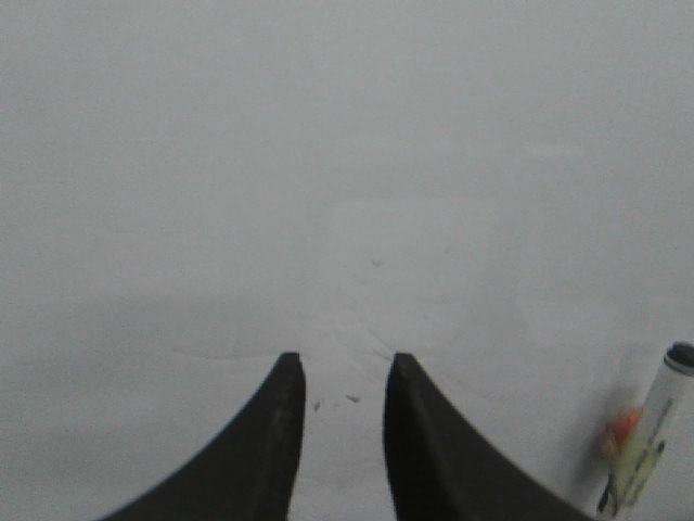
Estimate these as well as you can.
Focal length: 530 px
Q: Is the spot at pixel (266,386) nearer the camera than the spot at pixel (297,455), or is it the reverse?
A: spot at pixel (266,386)
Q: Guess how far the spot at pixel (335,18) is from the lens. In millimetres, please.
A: 185
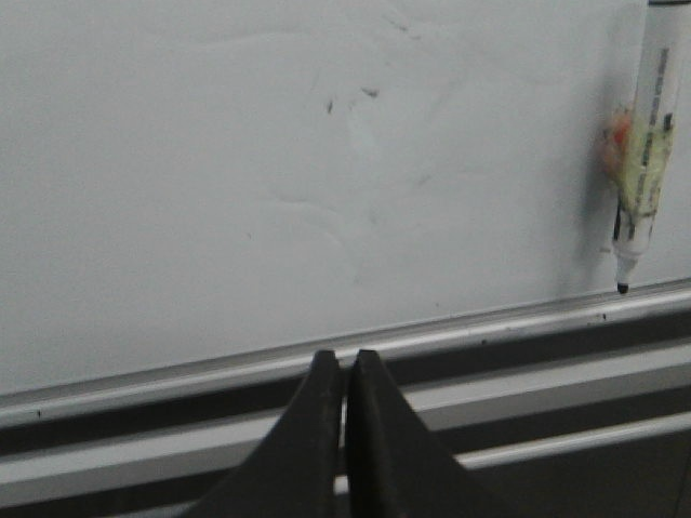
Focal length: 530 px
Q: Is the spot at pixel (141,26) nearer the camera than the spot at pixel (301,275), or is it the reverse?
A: spot at pixel (141,26)
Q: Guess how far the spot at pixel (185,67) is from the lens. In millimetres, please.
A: 199
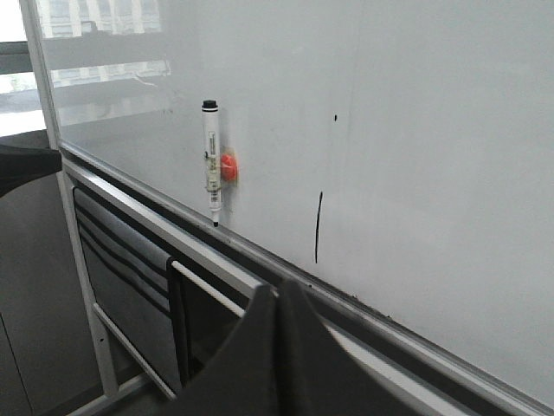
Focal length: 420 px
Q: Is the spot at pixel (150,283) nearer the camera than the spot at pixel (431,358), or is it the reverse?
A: spot at pixel (431,358)
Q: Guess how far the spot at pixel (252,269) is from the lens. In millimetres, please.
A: 466
